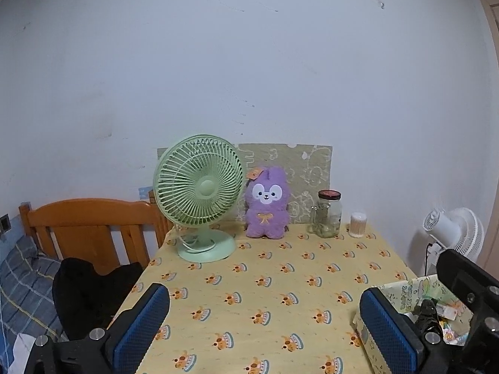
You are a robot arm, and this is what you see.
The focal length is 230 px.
the purple plush toy at (267, 193) grasp width:
0.12 m
length estimate for the purple plush toy at (267, 193):
0.22 m
camera-to-white fan at (456, 229) distance:
0.66 m
the purple plush toy at (267, 193) z-depth:
0.69 m
